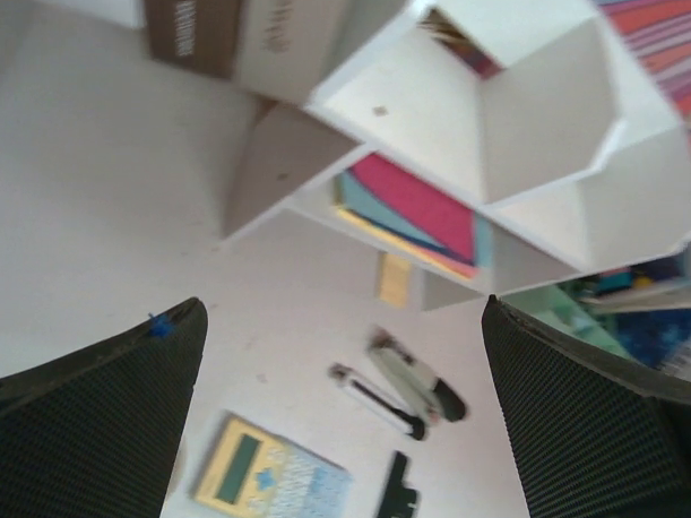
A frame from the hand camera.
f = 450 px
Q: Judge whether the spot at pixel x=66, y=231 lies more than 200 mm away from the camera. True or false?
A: True.
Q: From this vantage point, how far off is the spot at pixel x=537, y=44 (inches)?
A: 15.1 in.
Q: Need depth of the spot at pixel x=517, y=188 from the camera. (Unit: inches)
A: 14.2 in.
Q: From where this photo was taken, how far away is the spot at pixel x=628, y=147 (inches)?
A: 19.3 in.
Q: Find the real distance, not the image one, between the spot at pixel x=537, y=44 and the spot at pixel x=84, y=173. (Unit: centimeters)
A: 43.2 cm.
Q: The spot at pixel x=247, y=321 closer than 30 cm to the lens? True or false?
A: False.
